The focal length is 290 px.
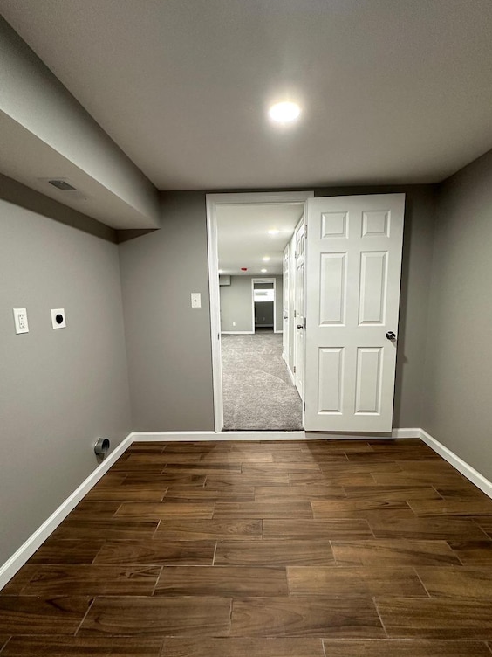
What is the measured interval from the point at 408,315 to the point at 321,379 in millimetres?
948

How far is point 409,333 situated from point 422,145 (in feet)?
4.67

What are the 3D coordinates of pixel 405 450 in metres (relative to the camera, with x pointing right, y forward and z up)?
(1.38, 2.43, -1.06)

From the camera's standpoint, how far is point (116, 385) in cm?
247

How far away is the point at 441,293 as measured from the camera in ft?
7.84

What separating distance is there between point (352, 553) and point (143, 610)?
1021 millimetres

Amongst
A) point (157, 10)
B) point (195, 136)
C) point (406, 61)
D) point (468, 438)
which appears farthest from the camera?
point (468, 438)

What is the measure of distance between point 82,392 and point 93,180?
132 centimetres

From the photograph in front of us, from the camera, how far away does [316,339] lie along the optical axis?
254 centimetres

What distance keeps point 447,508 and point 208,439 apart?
1885 millimetres

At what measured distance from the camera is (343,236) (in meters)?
2.43

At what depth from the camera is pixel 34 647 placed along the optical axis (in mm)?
1047

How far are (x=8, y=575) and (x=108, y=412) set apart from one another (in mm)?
1109

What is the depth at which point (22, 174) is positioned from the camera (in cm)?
145

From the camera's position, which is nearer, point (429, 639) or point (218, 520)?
point (429, 639)

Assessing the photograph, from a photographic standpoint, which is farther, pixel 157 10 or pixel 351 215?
pixel 351 215

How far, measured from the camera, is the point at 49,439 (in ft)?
5.45

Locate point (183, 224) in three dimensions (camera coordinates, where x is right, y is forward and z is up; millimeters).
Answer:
(-529, 2554, 870)

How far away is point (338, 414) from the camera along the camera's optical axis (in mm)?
2585

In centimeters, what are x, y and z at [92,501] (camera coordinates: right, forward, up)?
(-103, 191, -116)

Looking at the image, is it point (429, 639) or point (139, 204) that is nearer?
point (429, 639)

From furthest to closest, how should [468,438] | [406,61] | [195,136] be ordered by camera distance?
[468,438] → [195,136] → [406,61]

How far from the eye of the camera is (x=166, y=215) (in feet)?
8.37
